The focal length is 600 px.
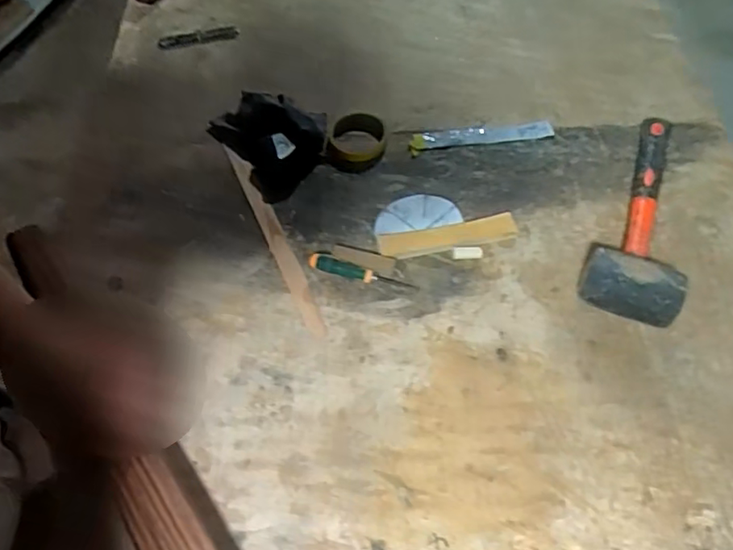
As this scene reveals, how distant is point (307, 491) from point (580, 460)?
29.0cm

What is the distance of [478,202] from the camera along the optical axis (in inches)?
33.08

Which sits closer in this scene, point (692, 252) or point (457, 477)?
point (457, 477)

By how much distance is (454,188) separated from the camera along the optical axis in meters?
0.853

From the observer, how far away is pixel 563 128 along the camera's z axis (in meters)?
0.927

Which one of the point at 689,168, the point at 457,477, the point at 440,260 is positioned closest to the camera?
the point at 457,477

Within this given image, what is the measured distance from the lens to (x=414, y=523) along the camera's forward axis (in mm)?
598

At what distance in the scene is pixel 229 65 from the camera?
1020mm

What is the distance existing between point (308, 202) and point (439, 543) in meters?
0.461

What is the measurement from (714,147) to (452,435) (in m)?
0.615

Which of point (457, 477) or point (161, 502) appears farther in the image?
point (457, 477)

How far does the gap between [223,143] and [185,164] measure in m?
0.065

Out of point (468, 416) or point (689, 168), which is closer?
point (468, 416)

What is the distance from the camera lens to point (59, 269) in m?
0.746

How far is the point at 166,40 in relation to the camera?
1.065m

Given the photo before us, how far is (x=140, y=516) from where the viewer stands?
22.18 inches

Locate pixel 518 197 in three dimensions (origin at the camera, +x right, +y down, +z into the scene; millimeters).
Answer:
(213, -109, 839)

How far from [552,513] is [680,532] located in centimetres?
12.7

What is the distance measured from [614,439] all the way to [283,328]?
15.48 inches

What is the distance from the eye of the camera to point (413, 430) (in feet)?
2.134

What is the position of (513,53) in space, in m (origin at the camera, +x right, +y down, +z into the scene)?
(0.249, -0.375, 1.012)

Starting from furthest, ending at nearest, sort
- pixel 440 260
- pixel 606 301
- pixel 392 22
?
pixel 392 22 → pixel 440 260 → pixel 606 301

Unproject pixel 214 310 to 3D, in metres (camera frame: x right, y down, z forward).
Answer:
(-0.188, 0.043, 0.739)
